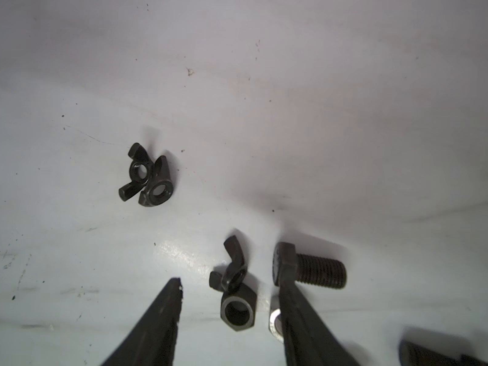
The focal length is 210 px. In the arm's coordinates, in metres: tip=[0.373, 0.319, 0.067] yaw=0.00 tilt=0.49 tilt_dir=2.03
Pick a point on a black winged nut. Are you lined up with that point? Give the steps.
Black winged nut: at (235, 260)
Going straight down, the gripper lands at: (246, 254)
Error right in the picture ~ -0.007 m
Error up in the picture ~ -0.002 m
Picture right, in the arm's axes = (cos(yaw), sin(yaw)) = (cos(0.00), sin(0.00)) = (1.000, 0.000)
Picture up, in the arm's axes = (-sin(yaw), cos(yaw)) = (0.000, 1.000)
Move = error right * picture right + error up * picture up = -0.007 * (1.000, 0.000) + (-0.002) * (0.000, 1.000) = (-0.007, -0.002) m
Target = tip + move = (0.373, 0.319) + (-0.007, -0.002) = (0.366, 0.317) m
Distance to move = sqrt((-0.007)**2 + (-0.002)**2) = 0.007 m
Lined up (within 0.02 m)? 0.007 < 0.02, so yes
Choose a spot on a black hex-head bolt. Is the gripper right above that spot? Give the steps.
Black hex-head bolt: at (310, 268)
Going straight down, the gripper lands at: (246, 254)
Error right in the picture ~ 0.039 m
Error up in the picture ~ 0.000 m
Picture right, in the arm's axes = (cos(yaw), sin(yaw)) = (cos(0.00), sin(0.00)) = (1.000, 0.000)
Picture up, in the arm's axes = (-sin(yaw), cos(yaw)) = (0.000, 1.000)
Move = error right * picture right + error up * picture up = 0.039 * (1.000, 0.000) + 0.000 * (0.000, 1.000) = (0.039, 0.000) m
Target = tip + move = (0.373, 0.319) + (0.039, 0.000) = (0.412, 0.319) m
Distance to move = sqrt(0.039**2 + 0.000**2) = 0.039 m
Lined up (within 0.02 m)? 0.039 >= 0.02, so no
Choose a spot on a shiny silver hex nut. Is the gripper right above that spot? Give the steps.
Shiny silver hex nut: at (274, 319)
Going straight down, the gripper lands at: (246, 254)
Error right in the picture ~ 0.019 m
Error up in the picture ~ -0.038 m
Picture right, in the arm's axes = (cos(yaw), sin(yaw)) = (cos(0.00), sin(0.00)) = (1.000, 0.000)
Picture up, in the arm's axes = (-sin(yaw), cos(yaw)) = (0.000, 1.000)
Move = error right * picture right + error up * picture up = 0.019 * (1.000, 0.000) + (-0.038) * (0.000, 1.000) = (0.019, -0.038) m
Target = tip + move = (0.373, 0.319) + (0.019, -0.038) = (0.392, 0.281) m
Distance to move = sqrt(0.019**2 + (-0.038)**2) = 0.042 m
Lined up (within 0.02 m)? 0.042 >= 0.02, so no
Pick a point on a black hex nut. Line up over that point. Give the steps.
Black hex nut: at (238, 312)
Going straight down, the gripper lands at: (246, 254)
Error right in the picture ~ -0.006 m
Error up in the picture ~ -0.039 m
Picture right, in the arm's axes = (cos(yaw), sin(yaw)) = (cos(0.00), sin(0.00)) = (1.000, 0.000)
Picture up, in the arm's axes = (-sin(yaw), cos(yaw)) = (0.000, 1.000)
Move = error right * picture right + error up * picture up = -0.006 * (1.000, 0.000) + (-0.039) * (0.000, 1.000) = (-0.006, -0.039) m
Target = tip + move = (0.373, 0.319) + (-0.006, -0.039) = (0.367, 0.280) m
Distance to move = sqrt((-0.006)**2 + (-0.039)**2) = 0.039 m
Lined up to begin with (within 0.02 m)? 0.039 >= 0.02, so no
